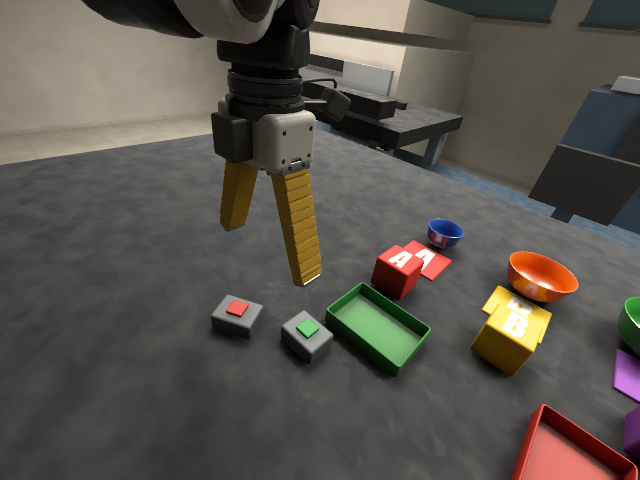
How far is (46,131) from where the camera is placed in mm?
3110

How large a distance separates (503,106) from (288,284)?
364.0cm

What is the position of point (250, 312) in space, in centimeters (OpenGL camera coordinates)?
(-10.7, -11.1, -46.3)

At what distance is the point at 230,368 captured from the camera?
0.42 m

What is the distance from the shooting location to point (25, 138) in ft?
9.55

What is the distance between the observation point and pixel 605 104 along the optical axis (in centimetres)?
157.3

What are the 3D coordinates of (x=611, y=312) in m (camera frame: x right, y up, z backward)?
(0.579, -0.144, -0.599)

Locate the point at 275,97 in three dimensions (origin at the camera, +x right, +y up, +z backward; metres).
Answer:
(-0.036, 0.114, -0.242)

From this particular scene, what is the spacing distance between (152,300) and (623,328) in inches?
31.22

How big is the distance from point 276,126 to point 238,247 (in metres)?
0.43

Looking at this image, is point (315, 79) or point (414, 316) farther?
point (414, 316)

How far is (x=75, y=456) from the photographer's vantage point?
12.59 inches

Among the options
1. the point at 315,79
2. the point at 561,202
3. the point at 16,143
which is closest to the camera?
the point at 315,79

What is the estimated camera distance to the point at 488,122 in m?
3.35

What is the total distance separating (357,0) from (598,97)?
1.73 m

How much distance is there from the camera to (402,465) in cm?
34.6

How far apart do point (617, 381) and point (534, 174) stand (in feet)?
11.31

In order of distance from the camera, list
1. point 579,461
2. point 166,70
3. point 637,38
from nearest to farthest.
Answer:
point 579,461, point 637,38, point 166,70

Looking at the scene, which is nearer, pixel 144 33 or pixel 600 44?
pixel 600 44

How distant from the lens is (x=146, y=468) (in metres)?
0.32

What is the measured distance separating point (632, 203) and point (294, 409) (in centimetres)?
217.8

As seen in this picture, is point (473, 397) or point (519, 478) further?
point (473, 397)

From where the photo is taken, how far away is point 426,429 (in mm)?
381
